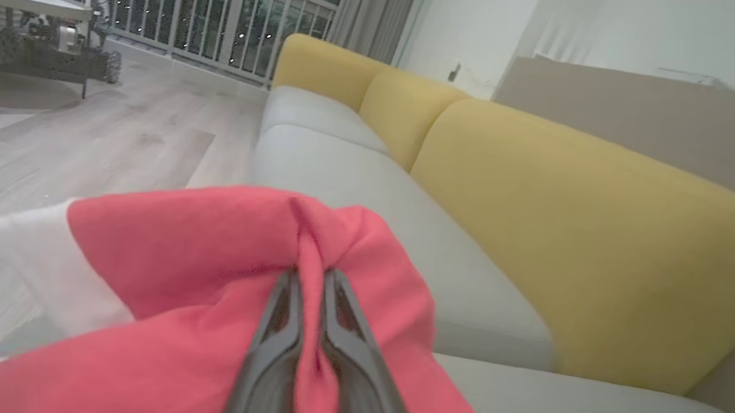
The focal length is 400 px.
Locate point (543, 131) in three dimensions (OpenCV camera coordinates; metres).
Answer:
(0.457, -0.192, 1.139)

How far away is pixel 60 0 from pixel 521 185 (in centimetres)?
207.5

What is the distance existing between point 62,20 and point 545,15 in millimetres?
2557

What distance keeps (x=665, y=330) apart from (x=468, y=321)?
0.360 metres

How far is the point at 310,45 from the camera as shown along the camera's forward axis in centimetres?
273.2

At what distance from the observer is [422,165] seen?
165.7 cm

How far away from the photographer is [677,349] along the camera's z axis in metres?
0.766

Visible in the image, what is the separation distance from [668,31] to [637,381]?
1.263 metres

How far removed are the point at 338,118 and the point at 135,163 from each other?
98.4 centimetres

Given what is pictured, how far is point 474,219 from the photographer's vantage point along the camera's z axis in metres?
1.205

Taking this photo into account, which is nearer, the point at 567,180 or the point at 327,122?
the point at 567,180

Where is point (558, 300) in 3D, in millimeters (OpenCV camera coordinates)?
(382, 192, 843)

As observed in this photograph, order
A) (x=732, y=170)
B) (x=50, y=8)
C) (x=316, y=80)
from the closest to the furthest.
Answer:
1. (x=732, y=170)
2. (x=50, y=8)
3. (x=316, y=80)

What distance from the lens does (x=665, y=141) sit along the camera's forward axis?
1.116 metres

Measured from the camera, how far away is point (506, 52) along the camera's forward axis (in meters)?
1.959

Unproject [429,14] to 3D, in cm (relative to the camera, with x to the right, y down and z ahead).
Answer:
(43.5, -136.8, 306.9)

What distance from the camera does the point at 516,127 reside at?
1224 millimetres

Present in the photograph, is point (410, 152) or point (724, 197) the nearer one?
point (724, 197)

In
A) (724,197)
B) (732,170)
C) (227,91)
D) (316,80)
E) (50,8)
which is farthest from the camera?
(227,91)

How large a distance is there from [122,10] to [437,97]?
311.7 centimetres

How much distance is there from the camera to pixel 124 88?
2468 millimetres

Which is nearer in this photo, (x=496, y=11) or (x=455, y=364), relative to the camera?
(x=455, y=364)

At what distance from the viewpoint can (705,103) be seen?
3.440 ft
